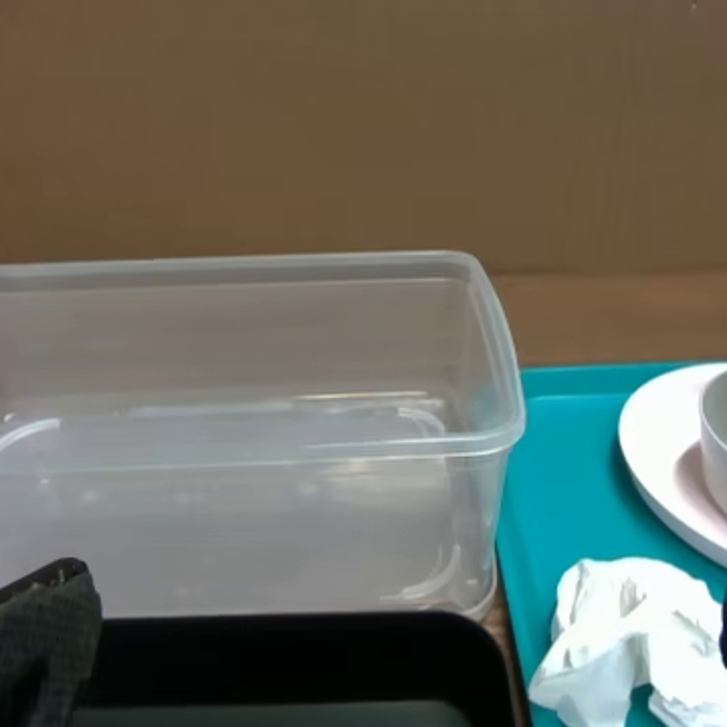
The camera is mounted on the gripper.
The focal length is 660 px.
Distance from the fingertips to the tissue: 16.4 cm.
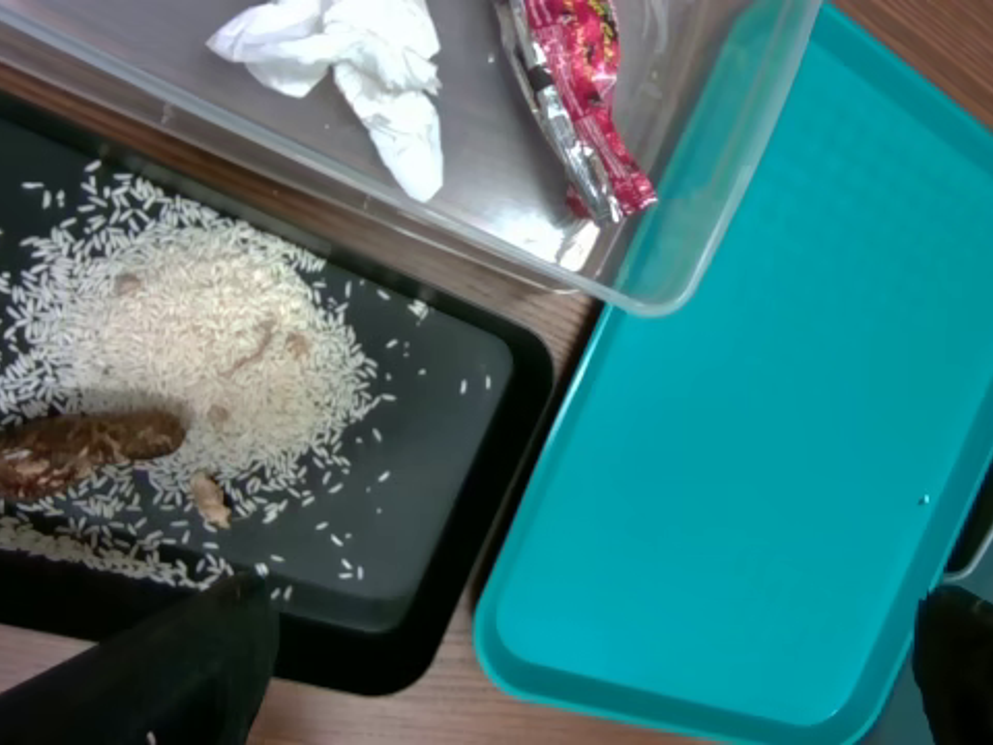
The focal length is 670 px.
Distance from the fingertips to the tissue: 24.3 cm.
